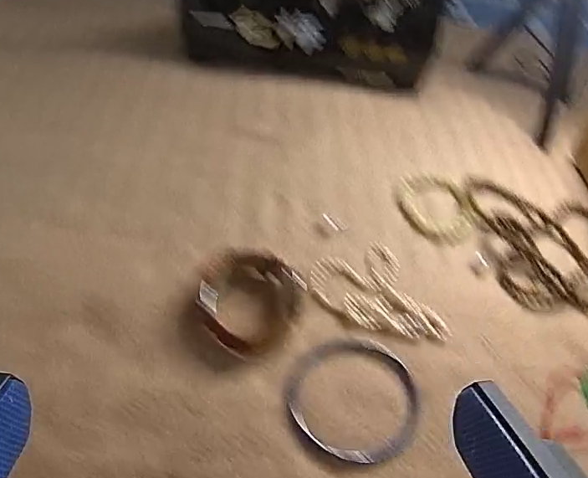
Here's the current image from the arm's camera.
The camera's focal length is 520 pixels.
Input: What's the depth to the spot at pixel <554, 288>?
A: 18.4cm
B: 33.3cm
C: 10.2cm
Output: B
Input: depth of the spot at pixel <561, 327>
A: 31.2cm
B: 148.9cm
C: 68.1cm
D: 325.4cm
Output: A
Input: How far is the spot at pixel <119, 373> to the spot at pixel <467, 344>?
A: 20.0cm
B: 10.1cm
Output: A
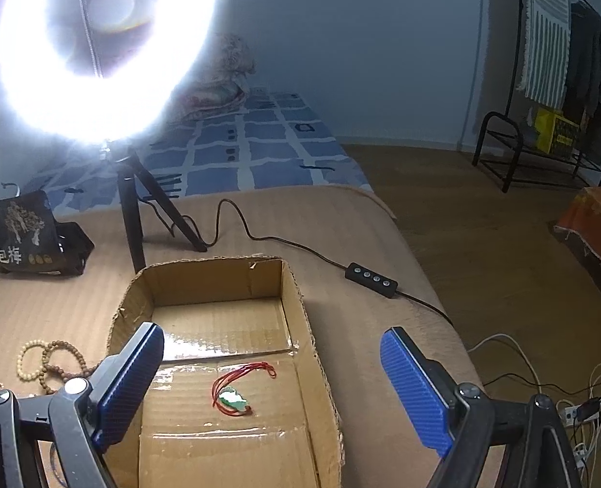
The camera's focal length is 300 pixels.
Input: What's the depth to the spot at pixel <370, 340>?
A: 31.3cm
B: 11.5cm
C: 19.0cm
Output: A
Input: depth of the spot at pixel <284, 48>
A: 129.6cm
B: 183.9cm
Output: A
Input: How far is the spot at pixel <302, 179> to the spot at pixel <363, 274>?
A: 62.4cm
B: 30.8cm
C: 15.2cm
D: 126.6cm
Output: B
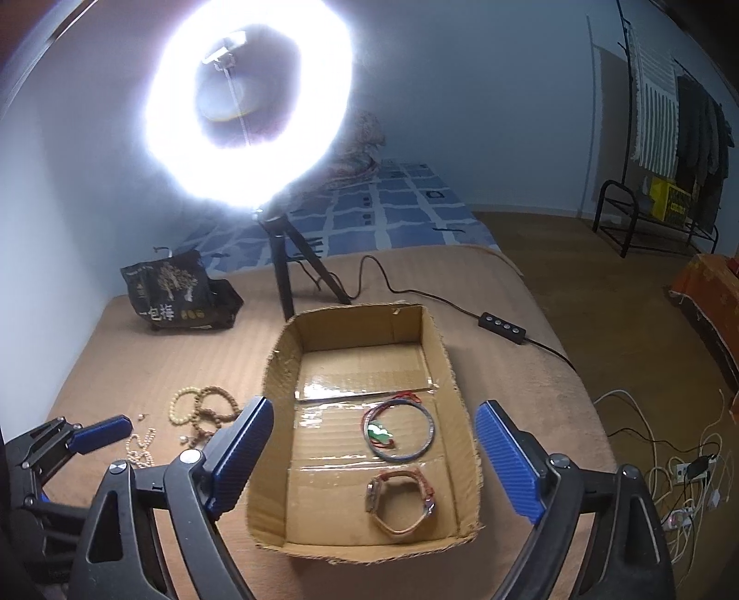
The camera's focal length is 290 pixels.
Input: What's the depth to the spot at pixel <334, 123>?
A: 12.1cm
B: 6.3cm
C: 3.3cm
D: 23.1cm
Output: D
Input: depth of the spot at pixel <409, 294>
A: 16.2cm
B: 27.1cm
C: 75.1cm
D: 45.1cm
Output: D
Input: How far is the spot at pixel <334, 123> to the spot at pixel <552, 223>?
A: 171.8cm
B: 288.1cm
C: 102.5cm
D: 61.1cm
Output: A
